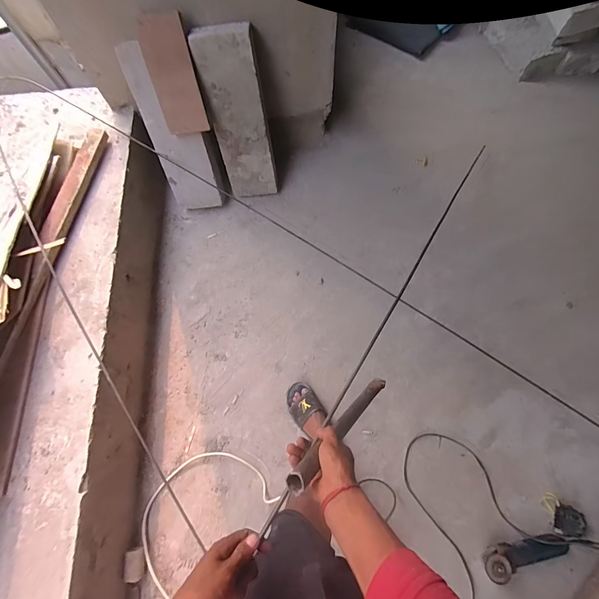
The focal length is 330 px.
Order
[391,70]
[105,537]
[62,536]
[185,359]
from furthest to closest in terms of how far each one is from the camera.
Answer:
1. [391,70]
2. [185,359]
3. [105,537]
4. [62,536]

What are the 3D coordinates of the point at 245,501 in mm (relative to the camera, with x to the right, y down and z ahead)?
(-182, 678, 1117)

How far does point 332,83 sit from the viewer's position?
1273mm

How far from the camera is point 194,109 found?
113.7 centimetres

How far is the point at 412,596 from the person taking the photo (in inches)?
13.24

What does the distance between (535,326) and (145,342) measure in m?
1.524

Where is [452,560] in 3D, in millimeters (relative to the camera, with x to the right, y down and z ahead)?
(466, 798, 1016)

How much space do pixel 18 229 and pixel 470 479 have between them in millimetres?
1646

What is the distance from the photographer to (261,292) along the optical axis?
1363 mm

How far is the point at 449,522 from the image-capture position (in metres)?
1.063

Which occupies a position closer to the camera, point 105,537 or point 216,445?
point 105,537

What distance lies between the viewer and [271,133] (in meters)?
1.411

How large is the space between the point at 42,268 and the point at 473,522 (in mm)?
1597

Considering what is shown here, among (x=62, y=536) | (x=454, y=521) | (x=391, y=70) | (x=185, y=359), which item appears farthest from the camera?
(x=391, y=70)

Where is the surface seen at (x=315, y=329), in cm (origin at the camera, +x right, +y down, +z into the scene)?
(6.1, 11.7, 130.6)

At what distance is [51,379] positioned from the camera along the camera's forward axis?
1.009 m

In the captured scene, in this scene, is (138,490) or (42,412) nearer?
(42,412)

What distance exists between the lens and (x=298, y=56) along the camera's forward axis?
3.743ft

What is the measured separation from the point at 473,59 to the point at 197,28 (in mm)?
1367

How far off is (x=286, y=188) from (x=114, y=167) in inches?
26.57

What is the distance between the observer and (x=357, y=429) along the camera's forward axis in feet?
3.947

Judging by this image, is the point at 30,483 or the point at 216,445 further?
the point at 216,445

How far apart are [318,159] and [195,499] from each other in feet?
4.812
